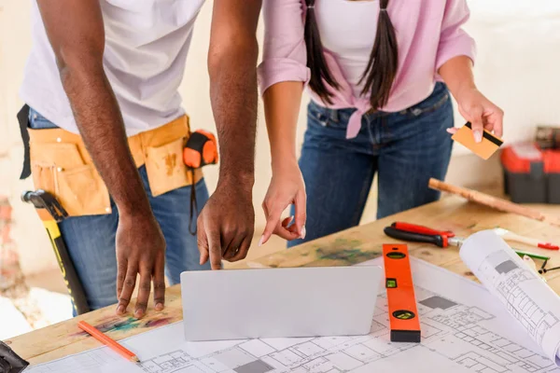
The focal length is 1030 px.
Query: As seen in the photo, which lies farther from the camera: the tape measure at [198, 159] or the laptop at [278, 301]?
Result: tape measure
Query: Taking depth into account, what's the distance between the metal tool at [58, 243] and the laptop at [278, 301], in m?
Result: 0.65
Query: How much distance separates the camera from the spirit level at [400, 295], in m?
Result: 1.76
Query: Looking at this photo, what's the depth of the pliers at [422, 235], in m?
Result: 1.98
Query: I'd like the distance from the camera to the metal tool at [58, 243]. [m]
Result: 2.10
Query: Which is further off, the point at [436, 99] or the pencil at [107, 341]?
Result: point at [436, 99]
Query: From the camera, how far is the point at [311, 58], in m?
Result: 2.12
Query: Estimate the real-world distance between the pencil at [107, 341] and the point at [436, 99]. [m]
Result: 0.99
